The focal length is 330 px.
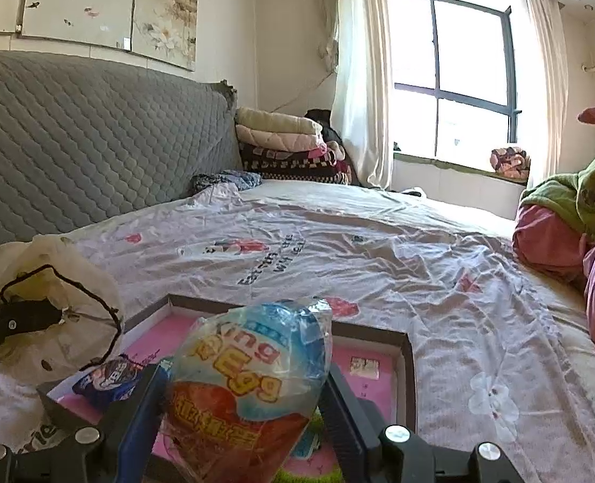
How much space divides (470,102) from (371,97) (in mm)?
1385

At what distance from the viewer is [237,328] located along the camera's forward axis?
0.334ft

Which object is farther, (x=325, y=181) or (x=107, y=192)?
(x=325, y=181)

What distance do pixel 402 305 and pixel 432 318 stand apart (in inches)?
2.18

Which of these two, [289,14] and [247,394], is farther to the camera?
[289,14]

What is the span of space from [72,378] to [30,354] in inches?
5.54

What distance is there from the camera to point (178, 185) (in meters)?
1.297

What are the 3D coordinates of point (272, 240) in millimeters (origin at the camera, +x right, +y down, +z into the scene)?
(-53, -2, 702)

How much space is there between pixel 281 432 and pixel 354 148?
2.599 metres

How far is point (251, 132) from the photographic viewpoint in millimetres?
1891

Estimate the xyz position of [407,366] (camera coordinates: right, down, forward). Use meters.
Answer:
(0.112, 0.118, 0.295)

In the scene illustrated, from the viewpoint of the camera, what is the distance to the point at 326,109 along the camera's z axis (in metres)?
2.631

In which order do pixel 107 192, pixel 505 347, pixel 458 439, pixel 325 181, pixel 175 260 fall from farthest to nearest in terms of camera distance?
pixel 325 181 > pixel 107 192 > pixel 175 260 > pixel 505 347 > pixel 458 439

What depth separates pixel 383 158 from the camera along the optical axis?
8.317 ft

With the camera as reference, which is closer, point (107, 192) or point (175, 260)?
point (175, 260)

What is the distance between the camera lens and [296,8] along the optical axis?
244.4cm

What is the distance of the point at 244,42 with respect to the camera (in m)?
2.357

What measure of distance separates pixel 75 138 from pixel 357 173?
2.090 meters

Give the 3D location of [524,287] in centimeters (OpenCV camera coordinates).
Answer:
(46.8, 7.1, 55.0)

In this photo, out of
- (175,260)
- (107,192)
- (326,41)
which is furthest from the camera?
(326,41)

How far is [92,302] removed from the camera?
0.149 meters

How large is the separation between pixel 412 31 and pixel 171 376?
385.4 centimetres

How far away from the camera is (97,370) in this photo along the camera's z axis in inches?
9.49
